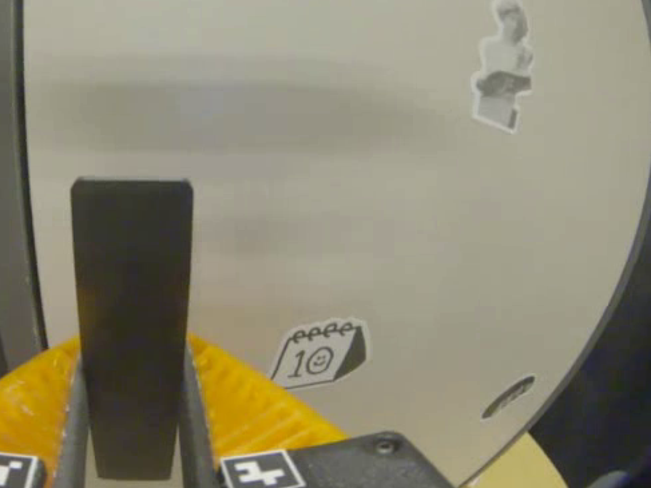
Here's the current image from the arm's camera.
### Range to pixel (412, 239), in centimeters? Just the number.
17.4

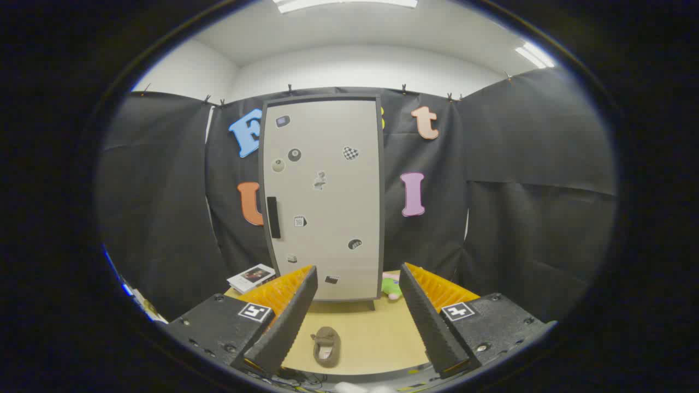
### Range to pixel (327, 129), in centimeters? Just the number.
49.7

